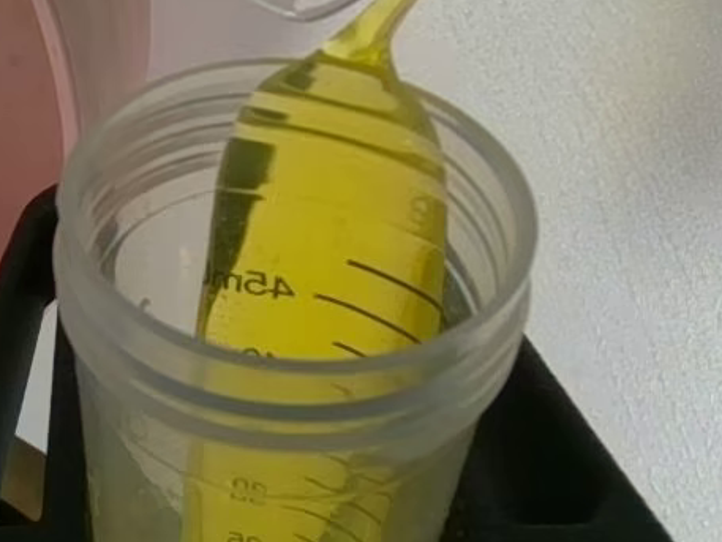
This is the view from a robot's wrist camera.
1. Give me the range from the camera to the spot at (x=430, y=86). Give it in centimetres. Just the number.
21.2
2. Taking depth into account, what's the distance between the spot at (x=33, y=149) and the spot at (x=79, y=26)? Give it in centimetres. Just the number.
9.2
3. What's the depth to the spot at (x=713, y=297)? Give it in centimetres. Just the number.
22.0
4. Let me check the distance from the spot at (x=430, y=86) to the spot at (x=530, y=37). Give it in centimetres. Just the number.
2.2
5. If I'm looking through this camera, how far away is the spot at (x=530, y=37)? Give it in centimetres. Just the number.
19.9
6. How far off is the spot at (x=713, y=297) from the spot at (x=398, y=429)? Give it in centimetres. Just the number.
15.6
